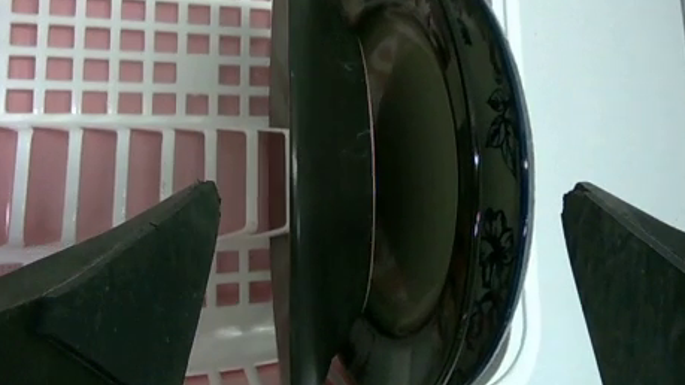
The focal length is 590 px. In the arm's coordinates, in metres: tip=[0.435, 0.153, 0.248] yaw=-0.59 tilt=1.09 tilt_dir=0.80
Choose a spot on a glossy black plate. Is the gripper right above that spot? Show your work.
Glossy black plate: at (399, 354)
Where the gripper would land: (342, 202)
Offset right in the image ≈ 0.040 m
Offset up in the image ≈ -0.061 m
Image right, in the arm's axes = (cos(yaw), sin(yaw)) = (cos(-0.59), sin(-0.59)) = (0.831, -0.556)
Image up, in the arm's axes = (-sin(yaw), cos(yaw)) = (0.556, 0.831)
Move = offset right × image right + offset up × image up = 0.040 × (0.831, -0.556) + (-0.061) × (0.556, 0.831) = (-0.001, -0.073) m
Target = tip + move = (0.435, 0.153) + (-0.001, -0.073) = (0.434, 0.080) m
Length of the move = √((-0.001)² + (-0.073)²) = 0.073 m
Lined up (within 0.02 m)? 0.073 ≥ 0.02, so no
